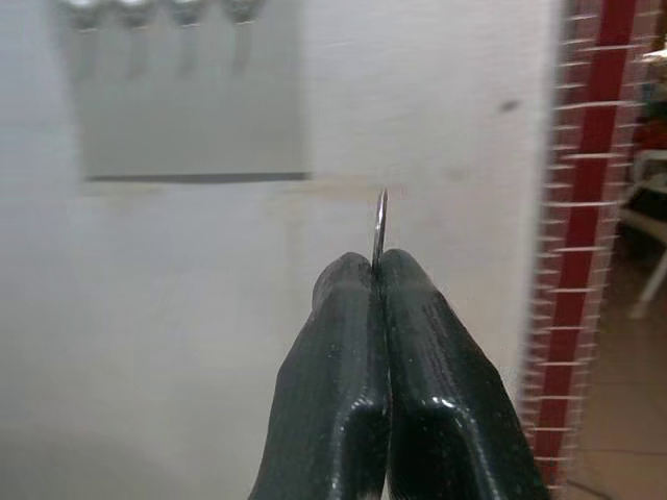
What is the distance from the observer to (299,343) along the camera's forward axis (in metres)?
0.07

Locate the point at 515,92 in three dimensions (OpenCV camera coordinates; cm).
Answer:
(19.7, -16.6, 45.6)

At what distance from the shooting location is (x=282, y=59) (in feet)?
1.52

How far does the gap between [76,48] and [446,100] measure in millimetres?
423

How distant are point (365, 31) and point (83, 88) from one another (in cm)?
33.4

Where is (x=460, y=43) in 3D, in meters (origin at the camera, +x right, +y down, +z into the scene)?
(0.134, -0.215, 0.446)

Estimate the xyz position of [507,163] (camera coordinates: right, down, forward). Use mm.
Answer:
(198, -95, 482)

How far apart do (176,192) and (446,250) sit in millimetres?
346

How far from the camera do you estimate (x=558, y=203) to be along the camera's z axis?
1.530 ft

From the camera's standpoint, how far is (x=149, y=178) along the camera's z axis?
531mm

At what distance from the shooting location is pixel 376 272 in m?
0.09

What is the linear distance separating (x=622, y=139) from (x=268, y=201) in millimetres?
396

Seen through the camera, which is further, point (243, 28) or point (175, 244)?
point (175, 244)

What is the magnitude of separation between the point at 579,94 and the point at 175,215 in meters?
0.48

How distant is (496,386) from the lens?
0.06 meters

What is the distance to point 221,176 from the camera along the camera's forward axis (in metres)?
0.52

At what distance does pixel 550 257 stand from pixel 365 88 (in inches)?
11.33

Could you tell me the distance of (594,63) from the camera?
418mm

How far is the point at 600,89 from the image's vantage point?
424 mm

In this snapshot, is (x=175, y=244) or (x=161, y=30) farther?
(x=175, y=244)
